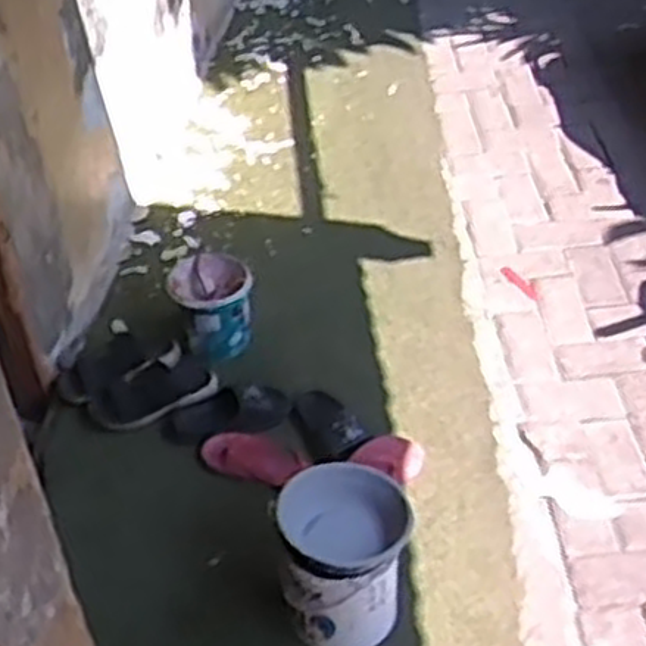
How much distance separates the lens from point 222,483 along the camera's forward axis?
6.602 feet

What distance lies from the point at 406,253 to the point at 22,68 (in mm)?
1011

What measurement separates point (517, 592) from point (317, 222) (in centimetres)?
114.8

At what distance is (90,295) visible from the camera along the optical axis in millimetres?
2493

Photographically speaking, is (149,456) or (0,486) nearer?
(0,486)

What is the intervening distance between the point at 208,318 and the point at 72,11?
30.17 inches

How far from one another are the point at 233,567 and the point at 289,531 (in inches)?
8.83

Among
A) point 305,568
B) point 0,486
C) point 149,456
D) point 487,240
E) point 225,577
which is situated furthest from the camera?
point 487,240

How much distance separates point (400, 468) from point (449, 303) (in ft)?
1.998

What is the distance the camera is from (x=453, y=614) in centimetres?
182.6

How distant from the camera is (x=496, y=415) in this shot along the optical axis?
2.193m

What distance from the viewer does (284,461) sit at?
207.7 cm

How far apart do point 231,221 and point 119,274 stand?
1.086 ft

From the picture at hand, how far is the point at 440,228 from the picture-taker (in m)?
2.725

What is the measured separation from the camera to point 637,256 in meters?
2.697

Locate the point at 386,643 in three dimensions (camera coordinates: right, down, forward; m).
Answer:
(0.106, 0.532, 1.786)

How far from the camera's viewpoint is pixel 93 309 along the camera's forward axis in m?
2.469

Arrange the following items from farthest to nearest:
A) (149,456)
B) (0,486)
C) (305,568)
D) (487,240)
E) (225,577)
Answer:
1. (487,240)
2. (149,456)
3. (225,577)
4. (305,568)
5. (0,486)

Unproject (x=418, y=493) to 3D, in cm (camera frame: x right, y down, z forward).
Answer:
(18.0, 32.0, 199.9)

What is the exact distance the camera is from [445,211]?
279.6 centimetres

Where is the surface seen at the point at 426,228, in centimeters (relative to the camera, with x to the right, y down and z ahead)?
(26.8, -24.5, 272.4)

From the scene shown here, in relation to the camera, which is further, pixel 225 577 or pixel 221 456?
pixel 221 456

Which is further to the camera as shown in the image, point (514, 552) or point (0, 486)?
point (514, 552)
